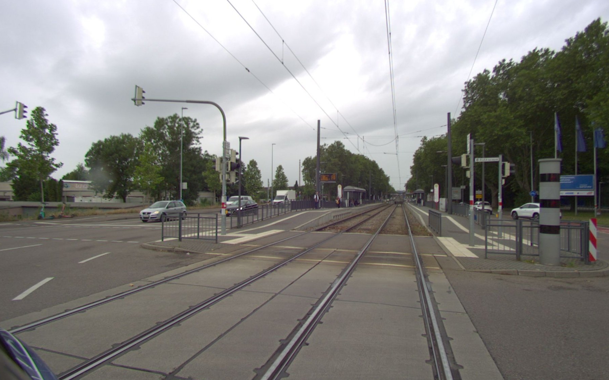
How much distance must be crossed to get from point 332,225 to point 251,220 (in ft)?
20.1

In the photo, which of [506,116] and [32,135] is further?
[506,116]

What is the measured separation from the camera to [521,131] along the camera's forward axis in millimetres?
38218

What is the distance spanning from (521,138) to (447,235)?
30.5 m

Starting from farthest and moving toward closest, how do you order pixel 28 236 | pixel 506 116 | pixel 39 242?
1. pixel 506 116
2. pixel 28 236
3. pixel 39 242

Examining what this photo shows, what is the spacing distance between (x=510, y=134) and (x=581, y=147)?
7.17 m

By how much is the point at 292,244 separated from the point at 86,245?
23.4 ft

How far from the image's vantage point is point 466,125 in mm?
50067

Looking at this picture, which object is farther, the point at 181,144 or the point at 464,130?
the point at 181,144

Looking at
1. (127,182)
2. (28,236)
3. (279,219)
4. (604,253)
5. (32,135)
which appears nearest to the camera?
(604,253)

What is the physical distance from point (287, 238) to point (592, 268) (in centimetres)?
899

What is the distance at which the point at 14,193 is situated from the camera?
74810 millimetres

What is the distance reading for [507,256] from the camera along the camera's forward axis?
9348 mm

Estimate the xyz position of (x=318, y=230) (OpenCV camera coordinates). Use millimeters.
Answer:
(739, 2062, 17673)

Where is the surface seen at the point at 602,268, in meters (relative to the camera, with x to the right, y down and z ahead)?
(6.75, 1.74, 7.85)

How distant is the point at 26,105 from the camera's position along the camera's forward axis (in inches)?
697

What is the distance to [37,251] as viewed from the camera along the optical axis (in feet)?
32.0

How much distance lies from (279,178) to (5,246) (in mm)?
62691

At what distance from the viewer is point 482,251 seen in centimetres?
1031

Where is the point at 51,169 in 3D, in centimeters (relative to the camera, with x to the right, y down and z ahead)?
(-1987, -155, 2596)

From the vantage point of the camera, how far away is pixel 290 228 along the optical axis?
1704cm

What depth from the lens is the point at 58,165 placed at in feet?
87.9

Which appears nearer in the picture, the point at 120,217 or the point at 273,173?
the point at 120,217
